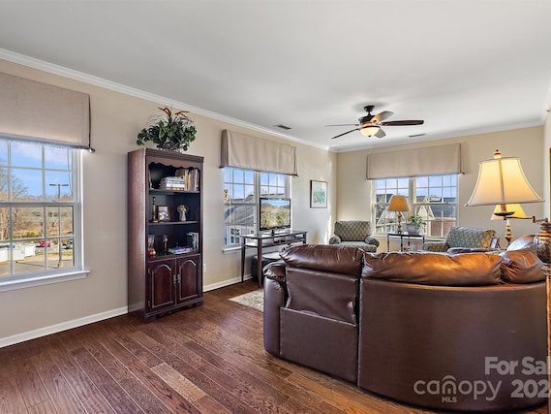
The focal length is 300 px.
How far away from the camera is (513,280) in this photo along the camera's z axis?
175 cm

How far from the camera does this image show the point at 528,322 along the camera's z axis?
173 centimetres

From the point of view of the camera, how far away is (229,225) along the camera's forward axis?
4.68 meters

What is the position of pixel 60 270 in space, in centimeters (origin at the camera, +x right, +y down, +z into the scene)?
(-216, 64, 301)

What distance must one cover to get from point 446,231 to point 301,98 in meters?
3.88

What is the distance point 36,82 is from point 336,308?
10.7 feet

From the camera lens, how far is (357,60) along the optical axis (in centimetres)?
275

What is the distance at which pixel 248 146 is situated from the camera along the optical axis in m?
4.78

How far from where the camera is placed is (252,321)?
3.22 m

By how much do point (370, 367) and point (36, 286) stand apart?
9.89 feet

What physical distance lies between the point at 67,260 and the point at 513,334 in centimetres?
377

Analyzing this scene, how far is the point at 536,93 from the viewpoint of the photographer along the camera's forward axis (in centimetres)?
352

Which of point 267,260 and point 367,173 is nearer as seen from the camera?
point 267,260

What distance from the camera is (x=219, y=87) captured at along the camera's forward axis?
3.38 meters

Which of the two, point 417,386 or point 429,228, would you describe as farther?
point 429,228

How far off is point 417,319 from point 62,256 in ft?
10.7

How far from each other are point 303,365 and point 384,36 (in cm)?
263

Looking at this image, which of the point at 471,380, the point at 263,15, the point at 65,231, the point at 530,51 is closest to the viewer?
the point at 471,380

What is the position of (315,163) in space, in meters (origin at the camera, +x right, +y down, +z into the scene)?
(0.85, -0.92, 6.35)

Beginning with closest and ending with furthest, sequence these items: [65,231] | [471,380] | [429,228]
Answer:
1. [471,380]
2. [65,231]
3. [429,228]

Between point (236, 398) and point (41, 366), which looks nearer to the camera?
point (236, 398)

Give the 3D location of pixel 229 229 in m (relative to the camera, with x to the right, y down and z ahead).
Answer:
(-0.71, 0.35, 4.70)

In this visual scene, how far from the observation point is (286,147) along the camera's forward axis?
549 cm
